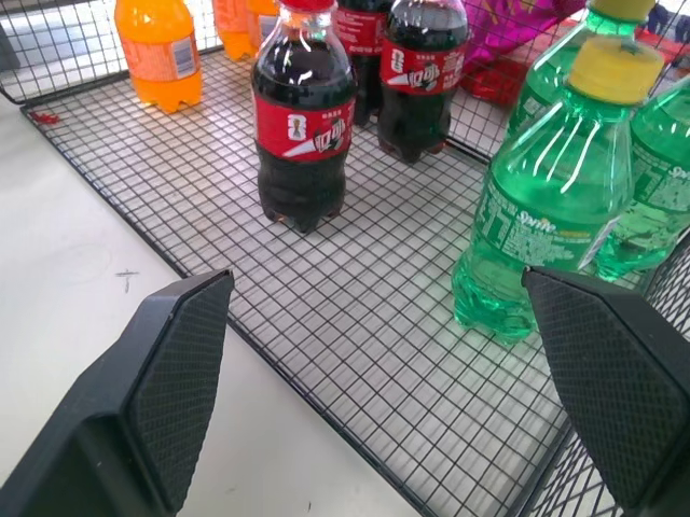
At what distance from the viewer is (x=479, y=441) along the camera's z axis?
0.22m

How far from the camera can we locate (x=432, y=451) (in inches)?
8.51

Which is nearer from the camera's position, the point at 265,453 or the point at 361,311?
the point at 265,453

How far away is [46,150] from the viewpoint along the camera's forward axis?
350mm

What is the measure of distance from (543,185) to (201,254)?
213mm

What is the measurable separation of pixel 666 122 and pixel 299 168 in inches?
8.03

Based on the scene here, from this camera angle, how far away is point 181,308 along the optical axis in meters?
0.08

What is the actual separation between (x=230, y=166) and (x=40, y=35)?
11.16 inches

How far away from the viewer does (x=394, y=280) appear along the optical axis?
0.29 metres

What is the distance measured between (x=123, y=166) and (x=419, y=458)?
306mm

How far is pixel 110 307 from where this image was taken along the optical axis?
0.839 feet

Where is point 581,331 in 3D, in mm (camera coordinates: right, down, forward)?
(46, 14, 80)

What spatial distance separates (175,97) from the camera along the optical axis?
388mm

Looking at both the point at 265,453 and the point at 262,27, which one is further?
the point at 262,27

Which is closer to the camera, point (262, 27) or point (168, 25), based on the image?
point (168, 25)

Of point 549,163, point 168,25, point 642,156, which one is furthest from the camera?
point 168,25

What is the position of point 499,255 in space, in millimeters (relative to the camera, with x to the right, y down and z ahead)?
(79, -1, 212)

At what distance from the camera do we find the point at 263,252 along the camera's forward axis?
0.30m

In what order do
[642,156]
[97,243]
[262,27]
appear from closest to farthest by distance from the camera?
[642,156], [97,243], [262,27]

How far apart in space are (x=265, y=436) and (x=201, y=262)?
0.412ft

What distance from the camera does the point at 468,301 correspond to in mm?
248

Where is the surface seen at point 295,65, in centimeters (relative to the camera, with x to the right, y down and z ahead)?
(-2.4, -10.3, 22.9)

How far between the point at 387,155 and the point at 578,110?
22.7 centimetres
